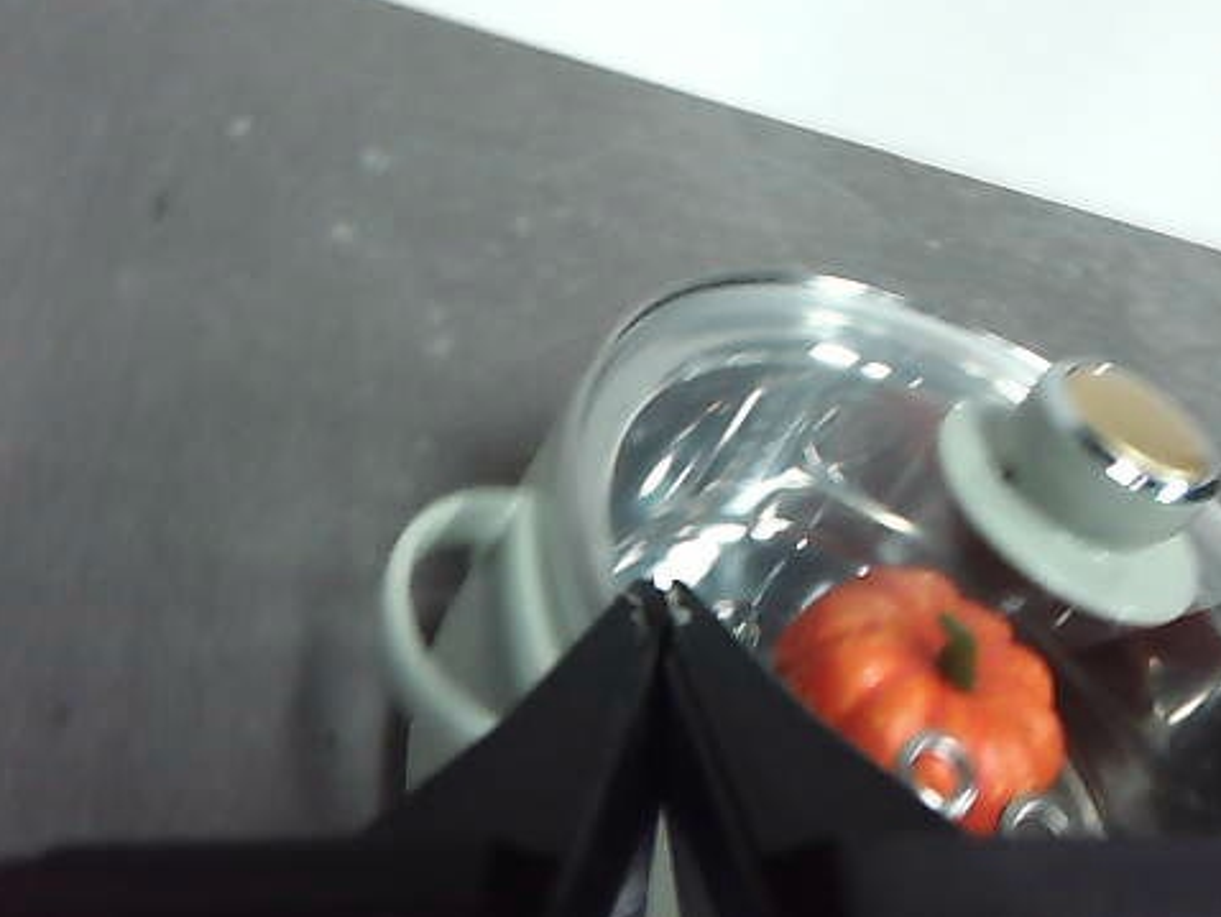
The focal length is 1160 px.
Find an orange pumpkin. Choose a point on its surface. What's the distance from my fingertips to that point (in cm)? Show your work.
Where the fingertips would meet: pixel (657, 616), depth ≈ 13.3 cm
Orange pumpkin: pixel (925, 685), depth ≈ 31.1 cm
Ahead = object depth - fingertip depth = 31.1 - 13.3 = 17.8 cm
Right of the fingertips ≈ 7.2 cm
Down from the fingertips ≈ 5.4 cm
Straight-line distance = sqrt(ahead^2 + right^2 + down^2) = sqrt(17.8^2 + 7.2^2 + 5.4^2) = 19.9 cm
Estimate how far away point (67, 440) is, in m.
0.384
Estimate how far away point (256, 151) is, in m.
0.553
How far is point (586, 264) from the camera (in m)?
0.594
